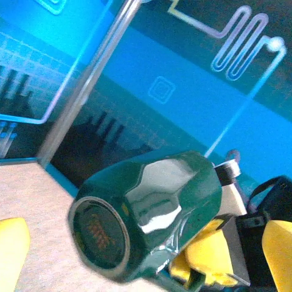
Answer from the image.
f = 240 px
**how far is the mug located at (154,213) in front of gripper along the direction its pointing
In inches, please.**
Something like 1.3 inches.

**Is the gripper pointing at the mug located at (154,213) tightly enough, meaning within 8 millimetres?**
Nope

